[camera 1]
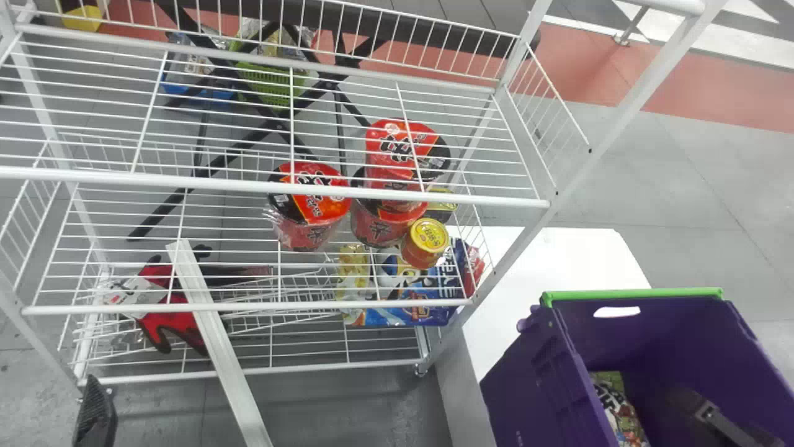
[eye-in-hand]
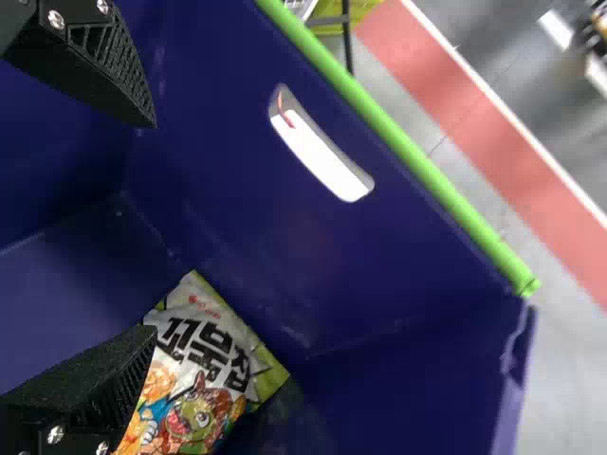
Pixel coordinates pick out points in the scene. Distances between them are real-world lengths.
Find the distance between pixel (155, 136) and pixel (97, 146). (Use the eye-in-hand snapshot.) The estimated distance from pixel (97, 146) to pixel (155, 136) is 0.055 metres.
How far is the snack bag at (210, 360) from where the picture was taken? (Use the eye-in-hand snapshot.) The snack bag at (210, 360) lies at roughly 0.380 metres from the camera.
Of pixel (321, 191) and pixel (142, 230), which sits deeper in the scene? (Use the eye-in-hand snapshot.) In terms of distance to the camera, between pixel (321, 191) and pixel (142, 230) the larger belongs to pixel (142, 230).
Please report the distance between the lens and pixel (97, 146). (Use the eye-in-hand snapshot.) The z-distance from the camera to pixel (97, 146) is 0.365 metres.
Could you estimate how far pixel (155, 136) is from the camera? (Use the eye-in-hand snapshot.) In camera coordinates, pixel (155, 136) has a depth of 0.382 metres.
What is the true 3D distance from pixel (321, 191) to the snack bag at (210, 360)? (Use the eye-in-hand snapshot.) The vector from pixel (321, 191) to the snack bag at (210, 360) has a length of 0.213 metres.
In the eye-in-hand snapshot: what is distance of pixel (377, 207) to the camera The range from the camera to pixel (377, 207) is 0.284 metres.
